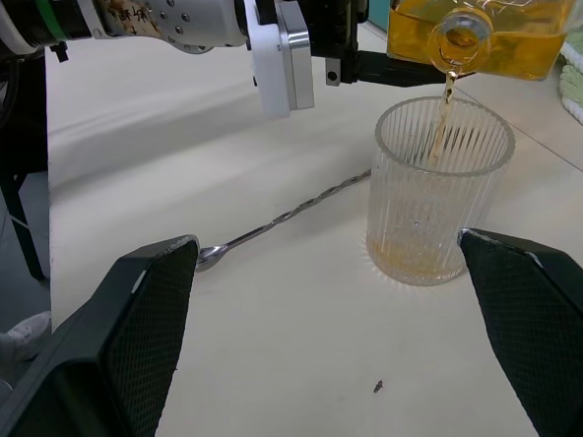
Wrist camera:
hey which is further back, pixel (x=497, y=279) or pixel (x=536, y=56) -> pixel (x=536, y=56)
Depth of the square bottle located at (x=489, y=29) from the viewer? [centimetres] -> 17.7
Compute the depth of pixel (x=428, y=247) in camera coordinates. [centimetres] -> 21.0
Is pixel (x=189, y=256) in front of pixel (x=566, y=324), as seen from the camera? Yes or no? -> No.
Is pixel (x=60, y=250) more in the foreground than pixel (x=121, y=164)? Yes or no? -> Yes.
